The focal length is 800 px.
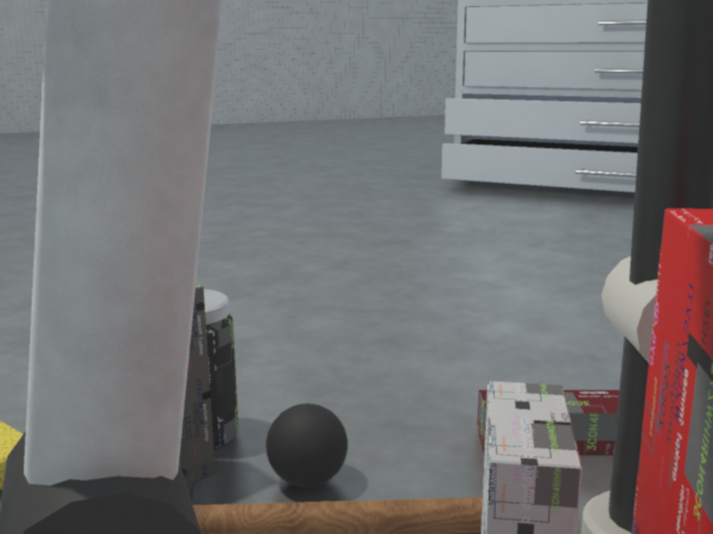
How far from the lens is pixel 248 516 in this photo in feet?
1.87

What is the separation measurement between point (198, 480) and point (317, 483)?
102 millimetres

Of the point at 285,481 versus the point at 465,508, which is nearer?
the point at 465,508

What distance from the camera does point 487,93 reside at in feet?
6.57

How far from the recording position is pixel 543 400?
0.42 meters

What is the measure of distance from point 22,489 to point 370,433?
40.4 cm

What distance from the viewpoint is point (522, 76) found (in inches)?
76.54

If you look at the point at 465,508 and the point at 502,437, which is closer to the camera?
the point at 502,437

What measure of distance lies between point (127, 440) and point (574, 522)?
20.3 cm

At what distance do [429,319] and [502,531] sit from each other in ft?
2.19

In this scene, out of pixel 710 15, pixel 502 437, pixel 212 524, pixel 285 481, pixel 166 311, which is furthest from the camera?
pixel 285 481

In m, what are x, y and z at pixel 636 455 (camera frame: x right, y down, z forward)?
(0.179, 0.120, 0.513)

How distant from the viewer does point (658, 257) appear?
47.5 cm

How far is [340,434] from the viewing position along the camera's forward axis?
63.2 centimetres

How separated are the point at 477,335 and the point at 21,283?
68.3 centimetres

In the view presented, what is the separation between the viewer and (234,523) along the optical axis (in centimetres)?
56.7

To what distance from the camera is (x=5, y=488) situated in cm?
39.4

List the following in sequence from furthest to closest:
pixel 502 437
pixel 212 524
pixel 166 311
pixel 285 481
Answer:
pixel 285 481 > pixel 212 524 > pixel 502 437 > pixel 166 311

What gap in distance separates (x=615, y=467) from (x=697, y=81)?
253 mm

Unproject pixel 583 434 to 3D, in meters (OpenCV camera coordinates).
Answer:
(0.195, 0.144, 0.689)

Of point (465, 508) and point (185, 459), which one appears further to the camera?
point (185, 459)

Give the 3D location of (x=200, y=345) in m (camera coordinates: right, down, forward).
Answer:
(-0.122, 0.062, 0.632)

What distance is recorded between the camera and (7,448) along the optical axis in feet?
2.13
